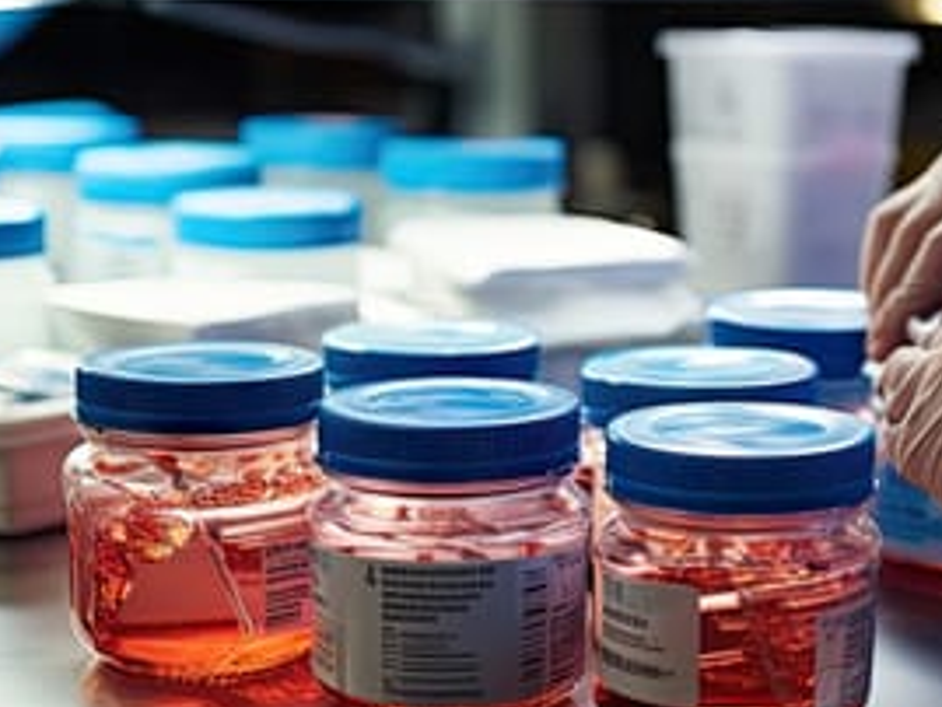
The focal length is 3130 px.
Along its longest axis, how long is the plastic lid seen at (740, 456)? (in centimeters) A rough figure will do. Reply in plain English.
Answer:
around 8 cm
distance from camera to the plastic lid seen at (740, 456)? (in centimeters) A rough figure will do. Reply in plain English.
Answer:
It's about 89 cm away.
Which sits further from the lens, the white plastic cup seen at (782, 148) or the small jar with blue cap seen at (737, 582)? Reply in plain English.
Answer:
The white plastic cup, it's more distant.
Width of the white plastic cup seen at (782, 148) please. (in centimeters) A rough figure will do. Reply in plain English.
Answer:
Just about 12 cm.
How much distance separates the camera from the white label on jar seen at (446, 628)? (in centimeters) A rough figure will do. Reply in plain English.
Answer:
Depth: 89 cm.
